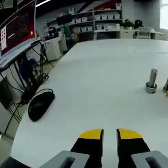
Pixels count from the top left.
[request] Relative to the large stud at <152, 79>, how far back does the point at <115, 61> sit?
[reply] 9.2 inches
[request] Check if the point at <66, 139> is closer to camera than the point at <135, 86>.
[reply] yes
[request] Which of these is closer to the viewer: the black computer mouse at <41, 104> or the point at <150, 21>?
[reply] the black computer mouse at <41, 104>
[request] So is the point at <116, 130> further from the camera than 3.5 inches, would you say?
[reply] yes
